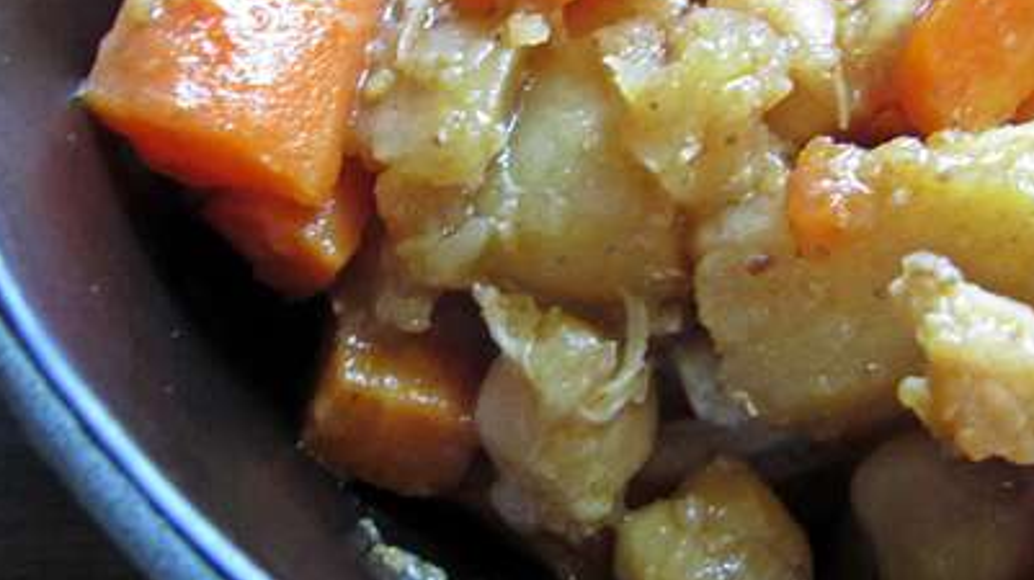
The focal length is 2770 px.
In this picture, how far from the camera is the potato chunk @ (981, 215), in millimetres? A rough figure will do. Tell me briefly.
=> Estimated at 149 mm.
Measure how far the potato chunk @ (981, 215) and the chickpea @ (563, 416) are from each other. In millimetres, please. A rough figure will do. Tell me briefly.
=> Estimated: 26 mm.
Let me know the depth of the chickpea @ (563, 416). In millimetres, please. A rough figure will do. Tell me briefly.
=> I'd say 155 mm.
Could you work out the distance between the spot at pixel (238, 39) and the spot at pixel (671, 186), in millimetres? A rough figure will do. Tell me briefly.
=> About 26 mm.
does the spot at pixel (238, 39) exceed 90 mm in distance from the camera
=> Yes.
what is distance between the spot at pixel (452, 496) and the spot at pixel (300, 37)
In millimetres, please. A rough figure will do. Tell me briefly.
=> Best guess: 28 mm.
